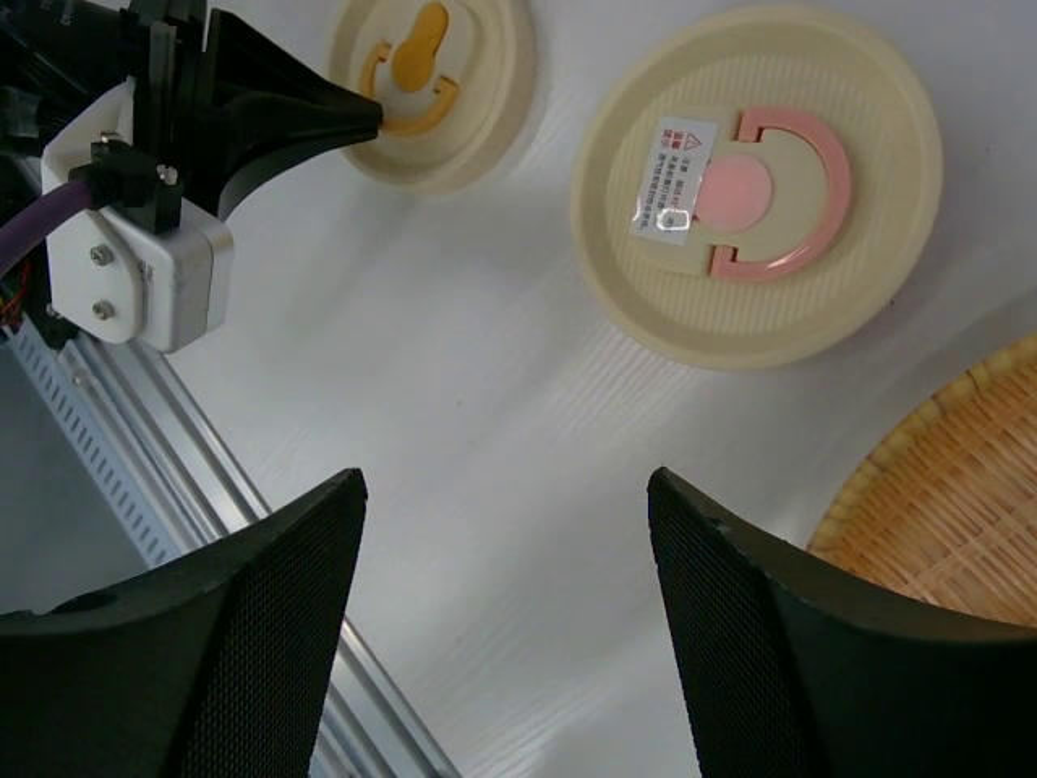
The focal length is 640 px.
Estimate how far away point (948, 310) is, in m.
0.236
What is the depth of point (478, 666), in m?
0.348
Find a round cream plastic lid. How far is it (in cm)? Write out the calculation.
Pixel: (757, 179)
Edges: (653, 53), (862, 323)
Size in the image = sqrt((862 - 653)^2 + (323 - 53)^2) = 341 px
Physical size: about 11.0 cm
Distance from the camera = focal length * physical size / size in the image = 640 * 11.0 / 341 = 20.6 cm
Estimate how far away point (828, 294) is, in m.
0.197
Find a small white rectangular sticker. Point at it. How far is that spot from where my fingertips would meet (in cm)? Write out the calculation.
Where the fingertips would meet: at (502, 481), depth: about 14.9 cm
Small white rectangular sticker: at (682, 145), depth: about 20.7 cm
Forward = object depth - fingertip depth = 20.7 - 14.9 = 5.8 cm
Right of the fingertips: about 5.8 cm
Down from the fingertips: about -10.2 cm
Total distance = sqrt(forward^2 + right^2 + down^2) = sqrt(5.8^2 + 5.8^2 + (-10.2)^2) = 13.1 cm
